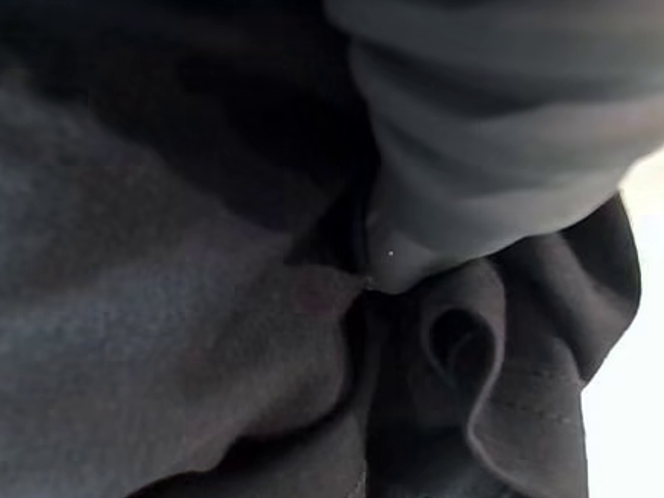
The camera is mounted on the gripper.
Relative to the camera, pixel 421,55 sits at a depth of 6.5 cm.
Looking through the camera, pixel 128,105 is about 7.0 cm away.
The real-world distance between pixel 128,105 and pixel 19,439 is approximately 5.0 cm.
